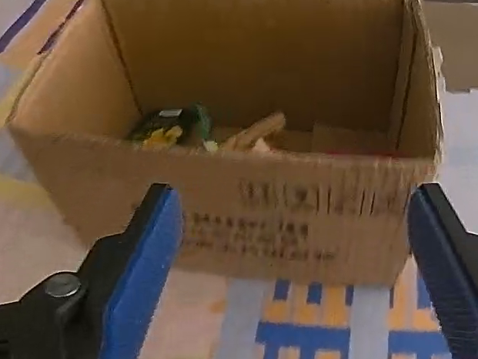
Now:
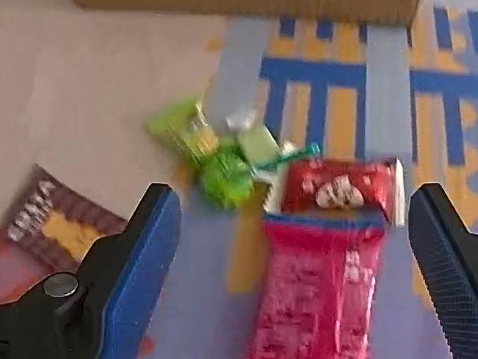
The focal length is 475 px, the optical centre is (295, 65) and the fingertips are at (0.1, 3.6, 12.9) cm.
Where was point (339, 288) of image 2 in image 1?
out of view
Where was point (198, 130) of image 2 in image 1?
out of view
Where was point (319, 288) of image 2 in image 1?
out of view
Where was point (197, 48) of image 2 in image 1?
[202, 306]
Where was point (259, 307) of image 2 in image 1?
out of view
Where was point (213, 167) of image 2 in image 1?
out of view
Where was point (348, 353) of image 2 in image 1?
out of view
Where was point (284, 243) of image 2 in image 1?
out of view
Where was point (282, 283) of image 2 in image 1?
out of view
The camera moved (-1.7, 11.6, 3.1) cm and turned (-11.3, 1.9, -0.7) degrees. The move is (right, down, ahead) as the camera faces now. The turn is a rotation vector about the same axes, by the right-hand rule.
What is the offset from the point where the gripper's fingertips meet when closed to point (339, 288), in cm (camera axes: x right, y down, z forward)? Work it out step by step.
Same point in image 1: out of view, so can't triangulate
Depth by eye ≈ 18.1 cm
Right of the camera ≈ 1.8 cm
Down from the camera ≈ 9.2 cm
Offset = (right, down, depth) - fingertips = (1.8, 9.2, 18.1) - (0.1, 3.6, 12.9) = (1.7, 5.6, 5.2) cm
Between the fingers? no
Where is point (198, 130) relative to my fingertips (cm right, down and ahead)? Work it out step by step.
Same point in image 1: out of view, so can't triangulate
Depth by eye ≈ 23.4 cm
Right of the camera ≈ -4.9 cm
Down from the camera ≈ 3.3 cm
Offset = (right, down, depth) - fingertips = (-4.9, 3.3, 23.4) - (0.1, 3.6, 12.9) = (-5.0, -0.3, 10.5) cm
Between the fingers? no
